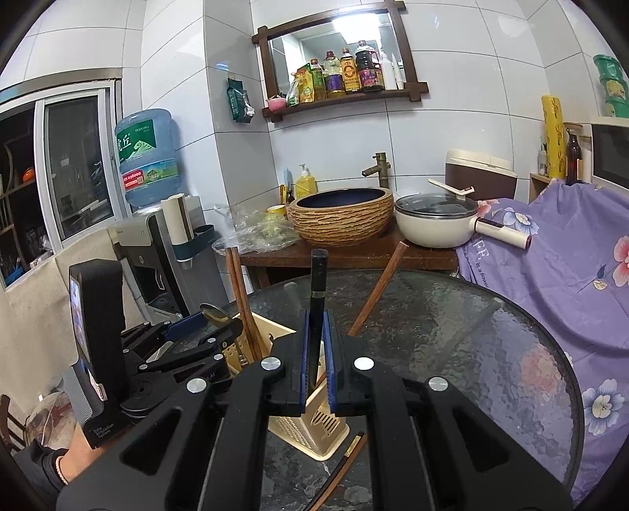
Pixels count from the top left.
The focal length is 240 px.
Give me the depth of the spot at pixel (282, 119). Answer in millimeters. Roughly 1075 millimeters.
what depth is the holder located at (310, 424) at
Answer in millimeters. Looks like 169 millimeters.
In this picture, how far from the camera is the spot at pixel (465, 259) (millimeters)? About 612 millimeters from the camera.
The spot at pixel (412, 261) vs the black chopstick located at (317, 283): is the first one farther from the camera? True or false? true
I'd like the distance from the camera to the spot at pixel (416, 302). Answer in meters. 0.48 meters or so.
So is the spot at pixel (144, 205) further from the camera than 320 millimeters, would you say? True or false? true
